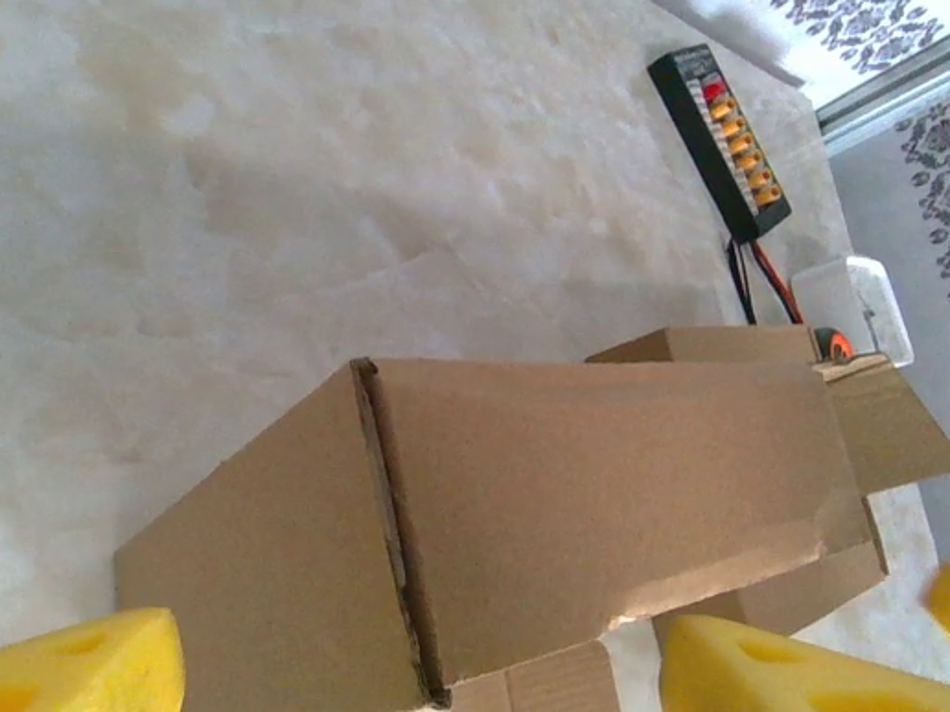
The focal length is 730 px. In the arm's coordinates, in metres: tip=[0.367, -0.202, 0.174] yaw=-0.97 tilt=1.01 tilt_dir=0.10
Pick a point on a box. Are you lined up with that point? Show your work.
Box: at (431, 539)
Spot straight below the gripper: (374, 650)
Gap right in the picture ≈ 0.006 m
Gap up in the picture ≈ 0.015 m
Picture right, in the arm's axes = (cos(yaw), sin(yaw)) = (cos(-0.97), sin(-0.97)) = (0.565, -0.825)
Picture up, in the arm's axes = (-sin(yaw), cos(yaw)) = (0.825, 0.565)
Move = gap right × picture right + gap up × picture up = 0.006 × (0.565, -0.825) + 0.015 × (0.825, 0.565) = (0.016, 0.004) m
Target = tip + move = (0.367, -0.202) + (0.016, 0.004) = (0.383, -0.198) m
Distance to move = √(0.016² + 0.004²) = 0.016 m
Lined up (within 0.02 m)? 0.016 < 0.02, so yes
